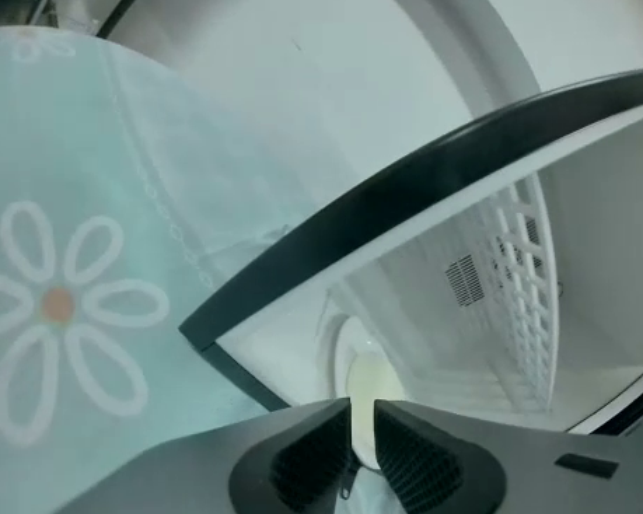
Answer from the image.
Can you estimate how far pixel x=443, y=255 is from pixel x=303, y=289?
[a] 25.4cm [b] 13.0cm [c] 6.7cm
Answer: [a] 25.4cm
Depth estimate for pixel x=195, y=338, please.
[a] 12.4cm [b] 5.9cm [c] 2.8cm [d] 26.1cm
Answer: [a] 12.4cm
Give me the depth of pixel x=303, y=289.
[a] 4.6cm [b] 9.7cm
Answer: [b] 9.7cm
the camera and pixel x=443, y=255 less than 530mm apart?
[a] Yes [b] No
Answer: [a] Yes
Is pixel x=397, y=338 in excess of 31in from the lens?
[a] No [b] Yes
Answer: [a] No
